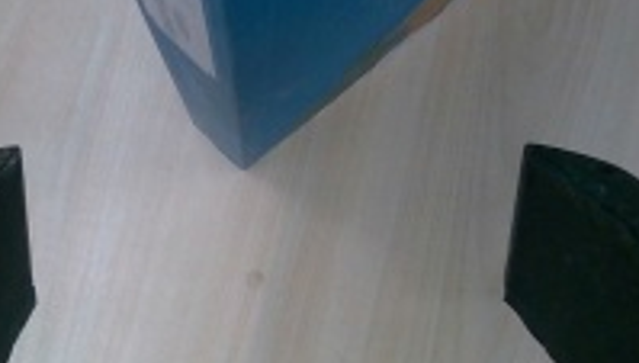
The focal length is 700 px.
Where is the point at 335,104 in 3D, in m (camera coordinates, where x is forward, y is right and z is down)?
(0.258, 0.005, -0.028)

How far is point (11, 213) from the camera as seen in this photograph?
8.6cm

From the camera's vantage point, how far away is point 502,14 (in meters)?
0.269

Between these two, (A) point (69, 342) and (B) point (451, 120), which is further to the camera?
(B) point (451, 120)

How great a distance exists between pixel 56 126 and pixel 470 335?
0.542 feet

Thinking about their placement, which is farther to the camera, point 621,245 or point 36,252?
point 36,252

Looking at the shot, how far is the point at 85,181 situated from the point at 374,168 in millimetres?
105

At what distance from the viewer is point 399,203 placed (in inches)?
10.12

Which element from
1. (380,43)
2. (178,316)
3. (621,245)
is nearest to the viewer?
(621,245)

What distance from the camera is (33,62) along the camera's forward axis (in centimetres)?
24.7

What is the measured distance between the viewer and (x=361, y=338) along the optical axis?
250mm

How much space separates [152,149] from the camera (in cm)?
24.9

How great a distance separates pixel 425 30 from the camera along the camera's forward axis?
26.6 cm

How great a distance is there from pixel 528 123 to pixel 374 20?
0.344 ft

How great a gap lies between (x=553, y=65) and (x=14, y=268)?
0.227 m

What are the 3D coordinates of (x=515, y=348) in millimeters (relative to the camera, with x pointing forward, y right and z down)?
(256, 65, 57)

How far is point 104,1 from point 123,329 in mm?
122

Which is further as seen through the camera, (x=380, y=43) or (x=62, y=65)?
(x=62, y=65)

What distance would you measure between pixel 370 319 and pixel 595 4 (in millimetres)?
143

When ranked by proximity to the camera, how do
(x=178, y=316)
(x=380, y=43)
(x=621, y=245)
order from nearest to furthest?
1. (x=621, y=245)
2. (x=380, y=43)
3. (x=178, y=316)

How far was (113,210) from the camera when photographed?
0.245m

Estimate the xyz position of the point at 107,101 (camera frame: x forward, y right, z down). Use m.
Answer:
(0.249, -0.079, -0.030)

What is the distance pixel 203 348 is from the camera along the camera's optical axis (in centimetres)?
24.4
